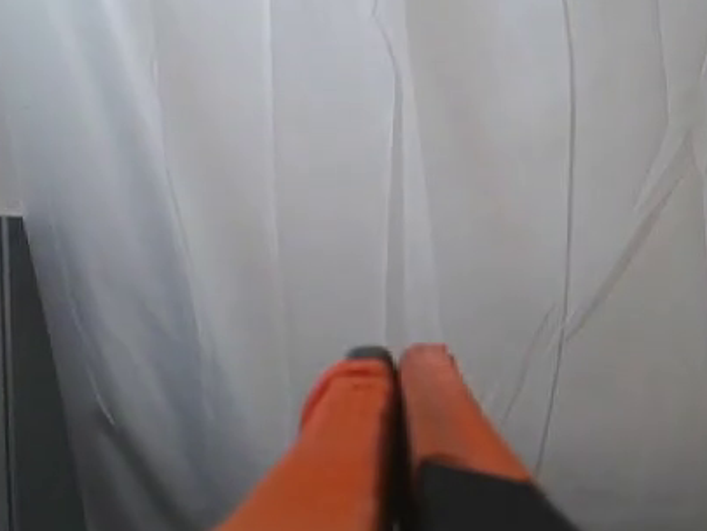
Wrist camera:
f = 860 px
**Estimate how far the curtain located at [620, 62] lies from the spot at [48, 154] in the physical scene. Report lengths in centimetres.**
57.6 cm

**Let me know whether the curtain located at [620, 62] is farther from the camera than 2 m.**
no

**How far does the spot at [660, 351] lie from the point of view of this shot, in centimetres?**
83.4 cm

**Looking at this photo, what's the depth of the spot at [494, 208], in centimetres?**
81.9 cm

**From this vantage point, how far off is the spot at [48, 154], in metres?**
0.884 m

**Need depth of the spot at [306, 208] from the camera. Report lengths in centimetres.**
83.0 cm

